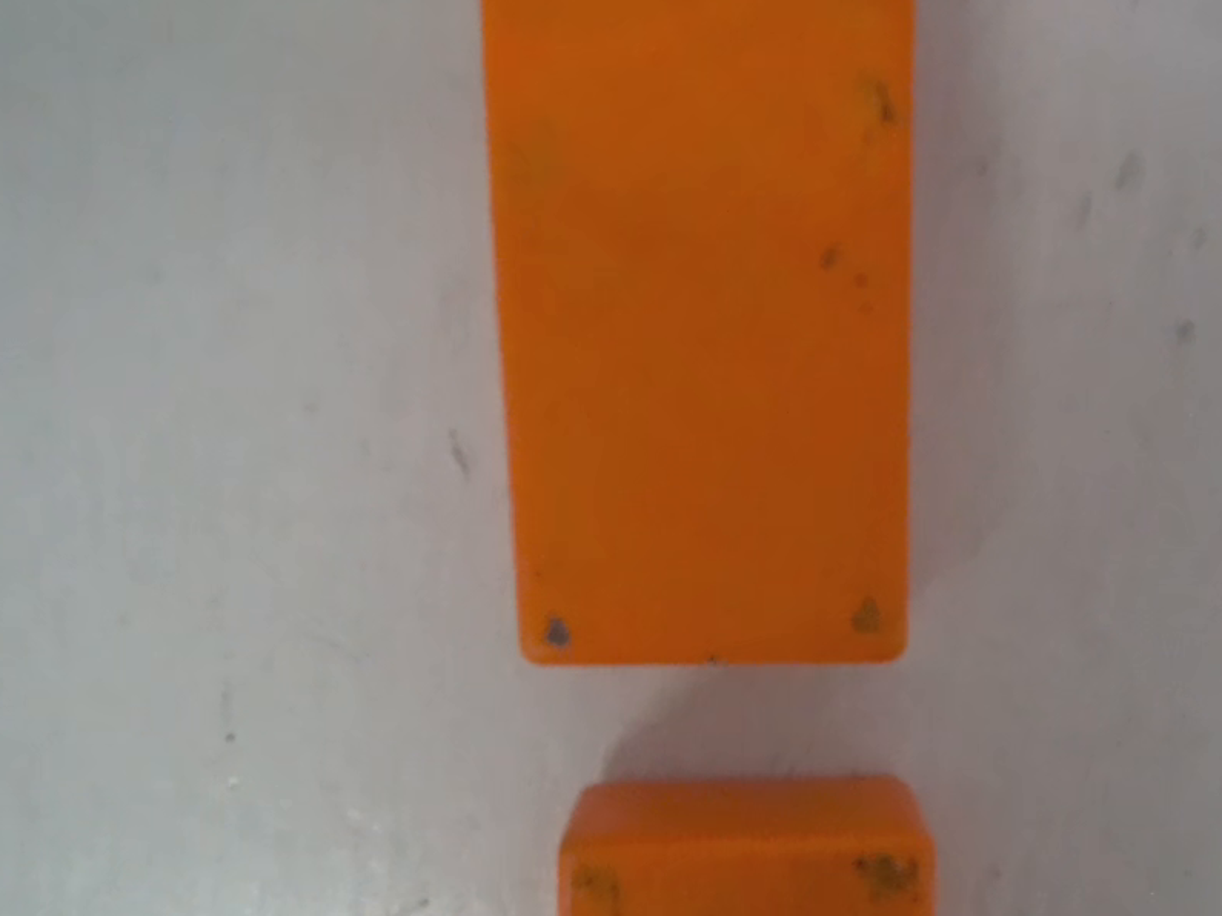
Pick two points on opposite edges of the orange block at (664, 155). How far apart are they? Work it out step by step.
Real size ≈ 2.9 cm
Edge pixels: (491, 155), (909, 155)
Size in pixels = 909 - 491 = 418 px
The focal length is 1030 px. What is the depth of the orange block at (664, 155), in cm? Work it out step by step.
Depth = focal length × real size / size in pixels = 1030 × 2.9 / 418 = 7.1 cm
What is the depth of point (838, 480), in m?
0.076
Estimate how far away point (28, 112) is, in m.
0.084
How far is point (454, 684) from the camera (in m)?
0.090
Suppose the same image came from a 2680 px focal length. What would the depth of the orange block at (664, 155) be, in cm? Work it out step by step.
Depth = focal length × real size / size in pixels = 2680 × 2.9 / 418 = 18.6 cm
